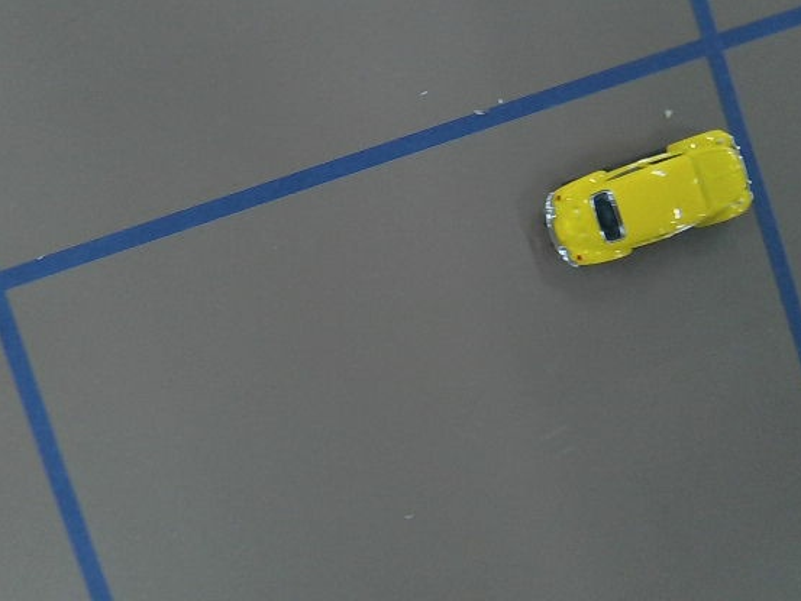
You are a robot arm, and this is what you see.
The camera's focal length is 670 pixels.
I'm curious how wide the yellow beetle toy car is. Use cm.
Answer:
4.2 centimeters
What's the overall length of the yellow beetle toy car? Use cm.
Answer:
10.6 centimeters
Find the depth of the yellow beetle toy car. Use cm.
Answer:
34.4 centimeters
